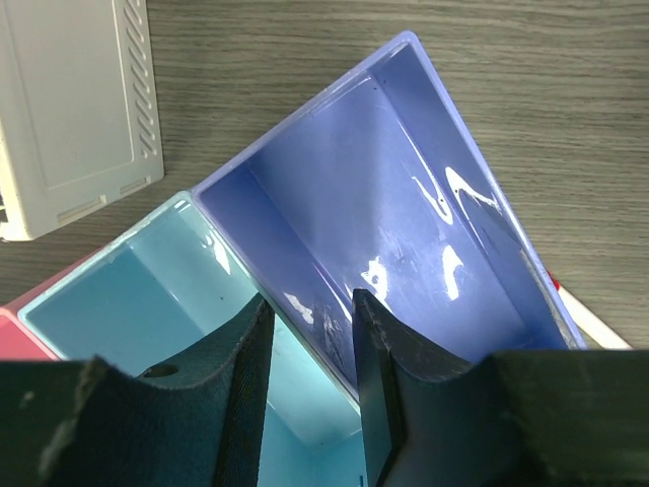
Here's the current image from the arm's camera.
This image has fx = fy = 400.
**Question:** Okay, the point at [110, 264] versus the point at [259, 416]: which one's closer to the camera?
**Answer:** point at [259, 416]

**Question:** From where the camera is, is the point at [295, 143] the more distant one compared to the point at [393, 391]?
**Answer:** Yes.

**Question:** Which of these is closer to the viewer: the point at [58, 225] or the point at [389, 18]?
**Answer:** point at [58, 225]

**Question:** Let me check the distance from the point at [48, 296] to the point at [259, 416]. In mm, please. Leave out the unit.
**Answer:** 101

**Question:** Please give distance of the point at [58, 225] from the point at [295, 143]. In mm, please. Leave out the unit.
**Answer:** 96

